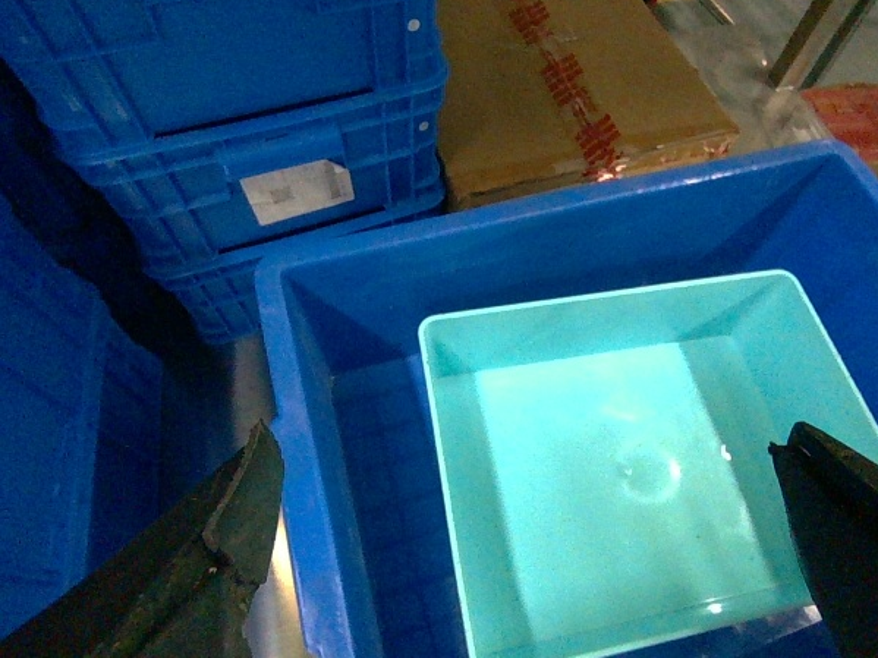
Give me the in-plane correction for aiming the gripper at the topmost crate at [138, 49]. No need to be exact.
9 inches to the left, 1 inch up
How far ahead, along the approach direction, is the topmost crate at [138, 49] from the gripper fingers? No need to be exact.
About 14 inches
